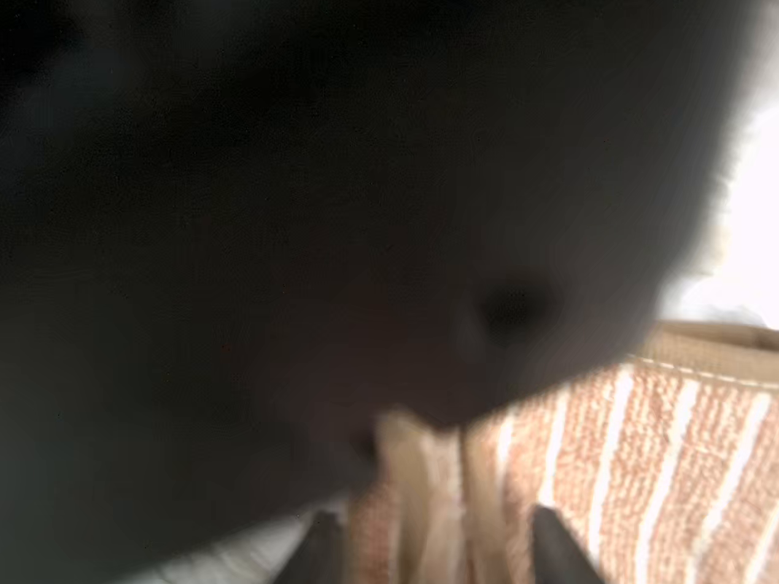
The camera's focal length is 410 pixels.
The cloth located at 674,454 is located 2.2 inches from the end effector's fingertips.
